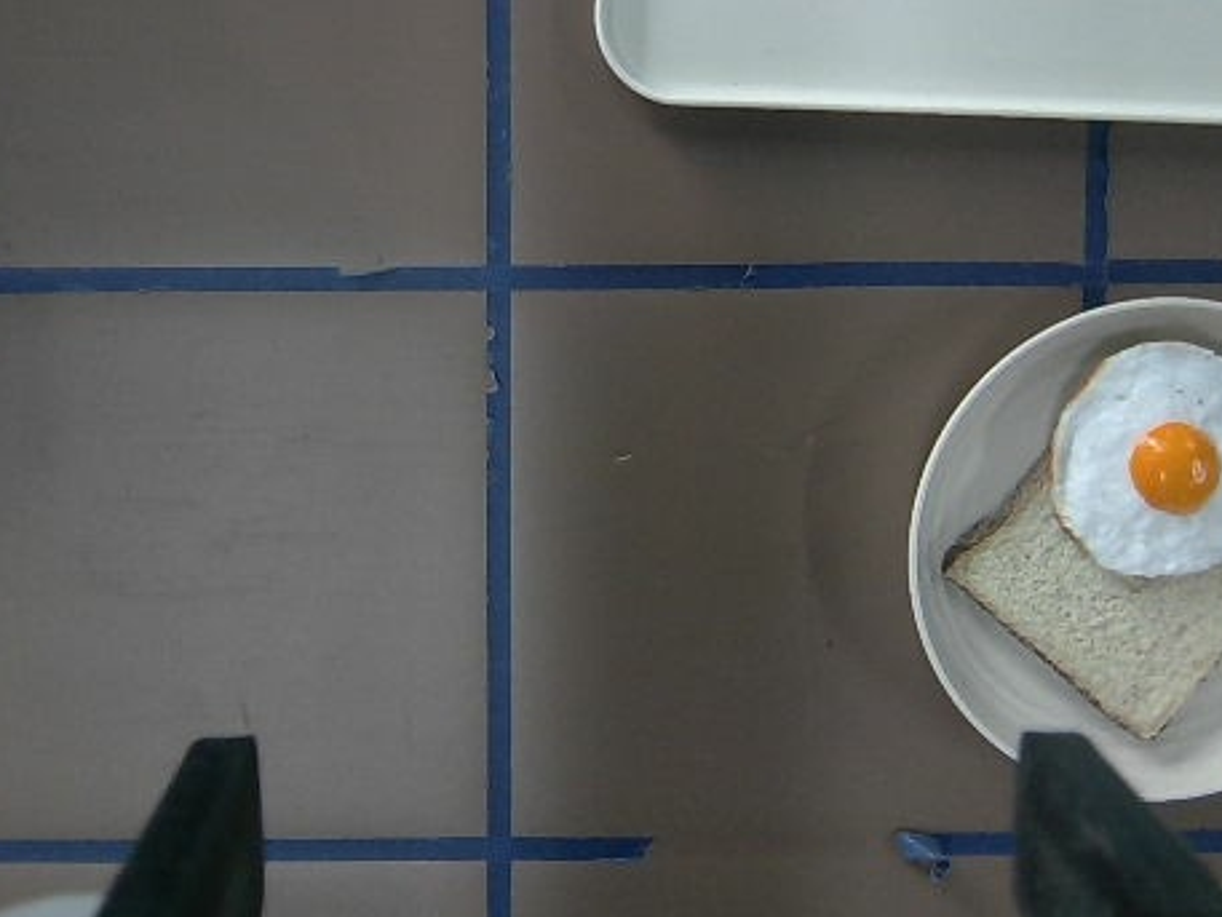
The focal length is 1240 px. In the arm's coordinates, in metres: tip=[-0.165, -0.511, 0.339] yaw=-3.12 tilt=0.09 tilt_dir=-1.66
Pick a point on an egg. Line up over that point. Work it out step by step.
Egg: pixel (1169, 450)
Spot straight below the gripper: (562, 440)
Gap right in the picture ≈ 0.232 m
Gap up in the picture ≈ -0.005 m
Picture right, in the arm's axes = (cos(yaw), sin(yaw)) = (cos(-3.12), sin(-3.12)) = (-1.000, -0.022)
Picture up, in the arm's axes = (-sin(yaw), cos(yaw)) = (0.022, -1.000)
Move = gap right × picture right + gap up × picture up = 0.232 × (-1.000, -0.022) + (-0.005) × (0.022, -1.000) = (-0.232, 0.000) m
Goal = tip + move = (-0.165, -0.511) + (-0.232, 0.000) = (-0.397, -0.511) m
Length of the move = √((-0.232)² + 0.000²) = 0.232 m
Lined up before moving (within 0.02 m)? 0.232 ≥ 0.02, so no
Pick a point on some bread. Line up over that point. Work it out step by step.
Bread: pixel (1132, 640)
Spot straight below the gripper: (562, 440)
Gap right in the picture ≈ 0.225 m
Gap up in the picture ≈ -0.083 m
Picture right, in the arm's axes = (cos(yaw), sin(yaw)) = (cos(-3.12), sin(-3.12)) = (-1.000, -0.022)
Picture up, in the arm's axes = (-sin(yaw), cos(yaw)) = (0.022, -1.000)
Move = gap right × picture right + gap up × picture up = 0.225 × (-1.000, -0.022) + (-0.083) × (0.022, -1.000) = (-0.227, 0.078) m
Goal = tip + move = (-0.165, -0.511) + (-0.227, 0.078) = (-0.392, -0.433) m
Length of the move = √((-0.227)² + 0.078²) = 0.240 m
Lined up before moving (within 0.02 m)? 0.240 ≥ 0.02, so no
